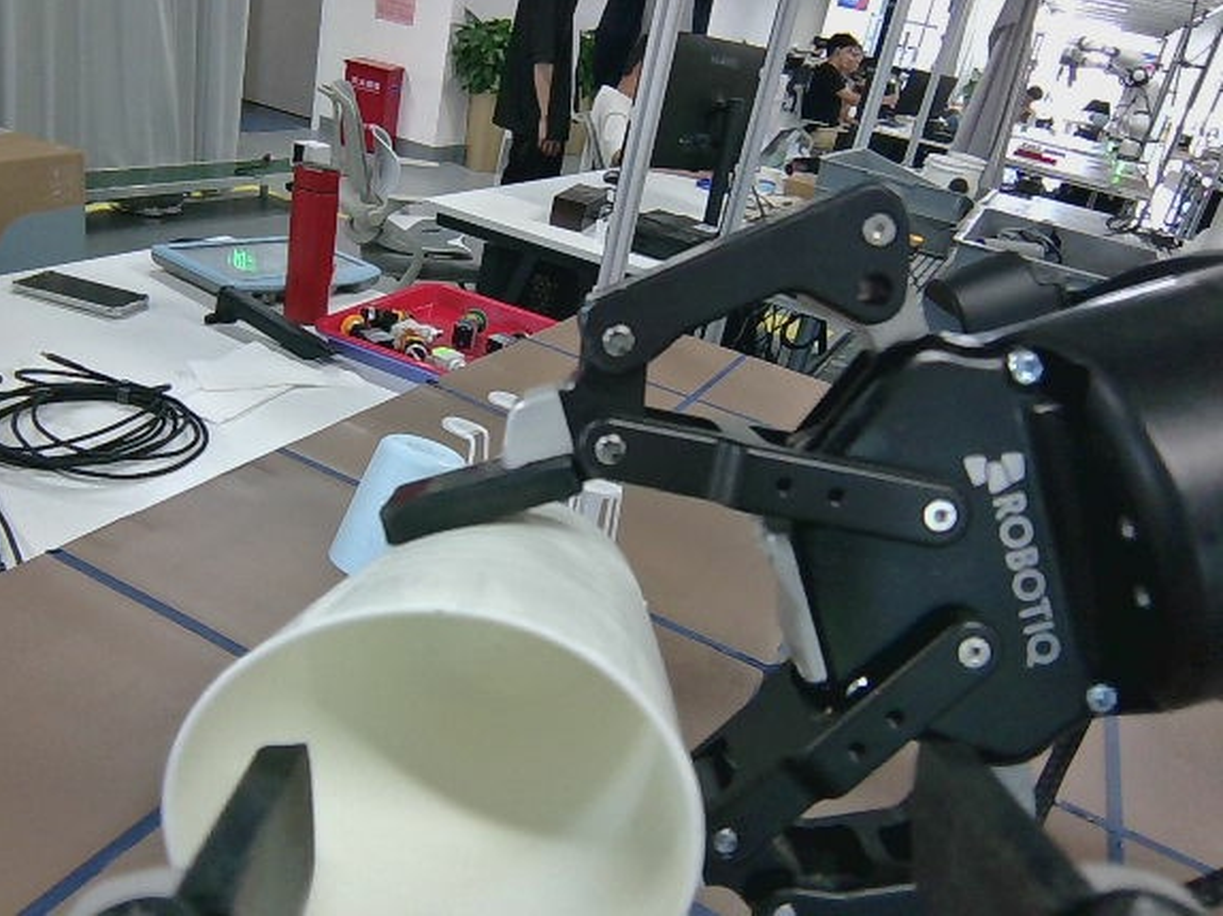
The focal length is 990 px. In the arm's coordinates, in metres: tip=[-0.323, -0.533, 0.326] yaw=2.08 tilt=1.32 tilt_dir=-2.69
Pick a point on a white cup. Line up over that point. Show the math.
White cup: at (478, 701)
Where the gripper would land: (601, 844)
Gap right in the picture: about -0.024 m
Gap up in the picture: about 0.019 m
Picture right, in the arm's axes = (cos(yaw), sin(yaw)) = (cos(2.08), sin(2.08)) = (-0.487, 0.873)
Picture up, in the arm's axes = (-sin(yaw), cos(yaw)) = (-0.873, -0.487)
Move = gap right * picture right + gap up * picture up = -0.024 * (-0.487, 0.873) + 0.019 * (-0.873, -0.487) = (-0.005, -0.030) m
New position = tip + move = (-0.323, -0.533) + (-0.005, -0.030) = (-0.328, -0.563) m
Length of the move = sqrt((-0.005)^2 + (-0.030)^2) = 0.030 m
Lined up already (within 0.02 m)? 0.030 >= 0.02, so no
